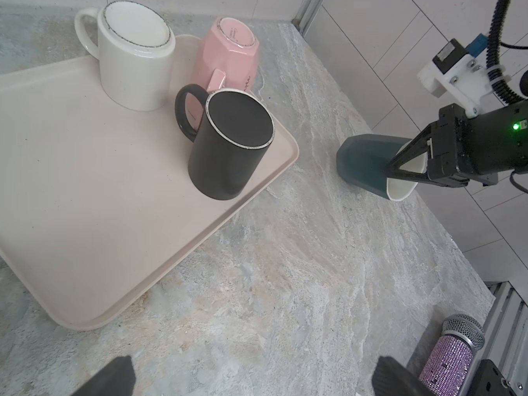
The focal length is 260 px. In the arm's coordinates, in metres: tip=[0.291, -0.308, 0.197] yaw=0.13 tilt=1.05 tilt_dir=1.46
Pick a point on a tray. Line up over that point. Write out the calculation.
Tray: at (33, 197)
Spot straight below the gripper: (175, 374)
Offset right in the picture: about -0.158 m
Offset up in the picture: about 0.139 m
Picture right, in the arm's axes = (cos(yaw), sin(yaw)) = (cos(0.13), sin(0.13)) = (0.992, 0.130)
Picture up, in the arm's axes = (-sin(yaw), cos(yaw)) = (-0.130, 0.992)
Move = offset right * picture right + offset up * picture up = -0.158 * (0.992, 0.130) + 0.139 * (-0.130, 0.992) = (-0.175, 0.117) m
Goal = tip + move = (0.291, -0.308) + (-0.175, 0.117) = (0.116, -0.191) m
Length of the move = sqrt((-0.175)^2 + 0.117^2) = 0.211 m
Lined up before moving (within 0.02 m)? 0.211 >= 0.02, so no
